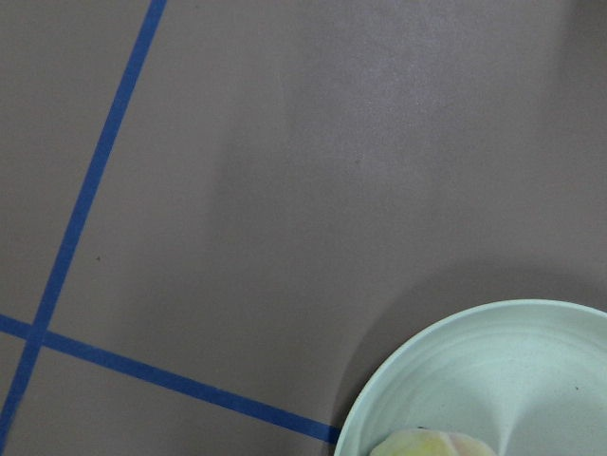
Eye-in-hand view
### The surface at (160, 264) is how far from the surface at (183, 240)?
0.8 in

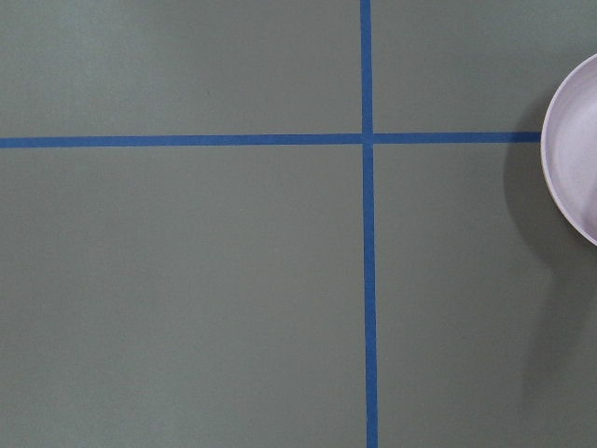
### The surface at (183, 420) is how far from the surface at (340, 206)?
9.6 in

